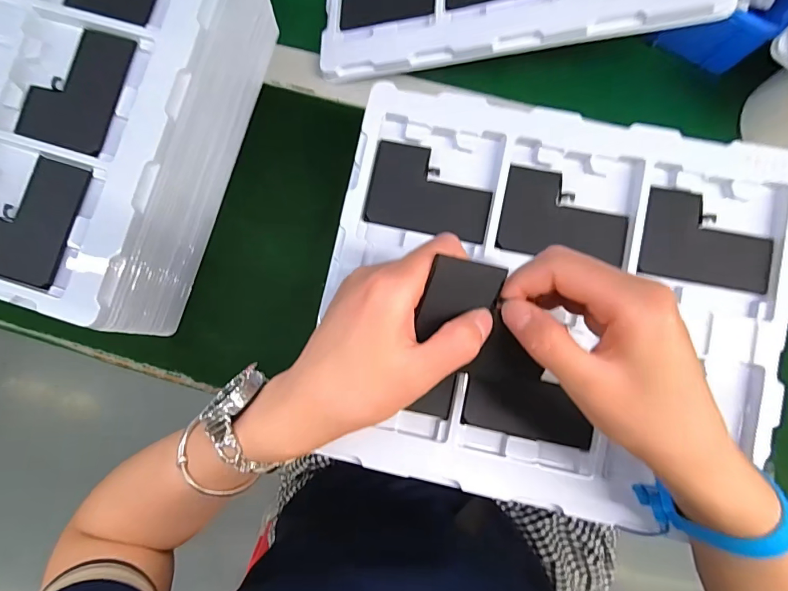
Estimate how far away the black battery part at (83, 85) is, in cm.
31.5
